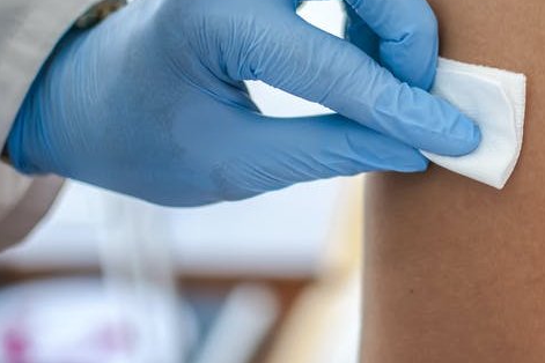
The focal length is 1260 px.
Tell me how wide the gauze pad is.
42mm
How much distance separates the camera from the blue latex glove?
471mm
